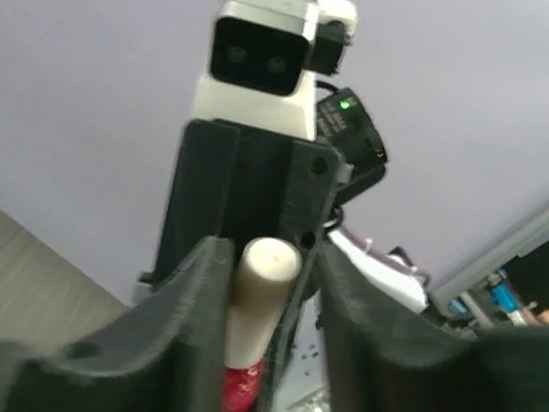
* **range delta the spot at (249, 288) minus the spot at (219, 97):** -4.1 inches
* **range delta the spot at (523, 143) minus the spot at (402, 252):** 8.9 inches
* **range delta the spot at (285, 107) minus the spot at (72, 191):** -24.2 inches
